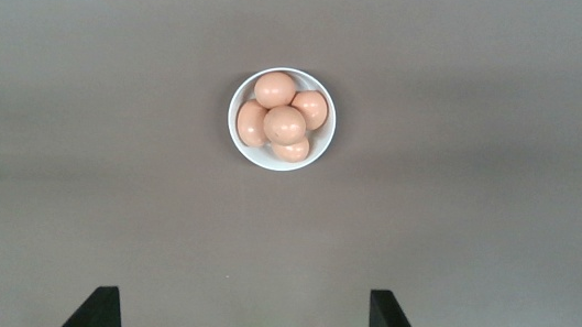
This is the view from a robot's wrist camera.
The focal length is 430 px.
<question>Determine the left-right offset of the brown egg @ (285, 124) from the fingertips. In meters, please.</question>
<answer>0.023 to the right</answer>
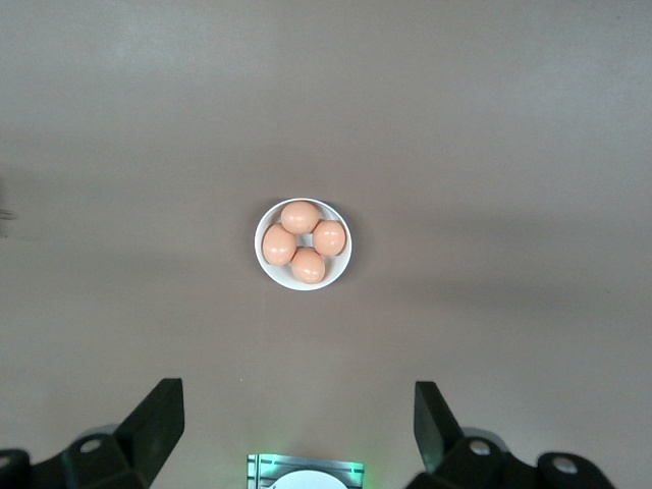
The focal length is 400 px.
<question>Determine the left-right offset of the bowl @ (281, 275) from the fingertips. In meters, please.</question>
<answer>0.046 to the left</answer>
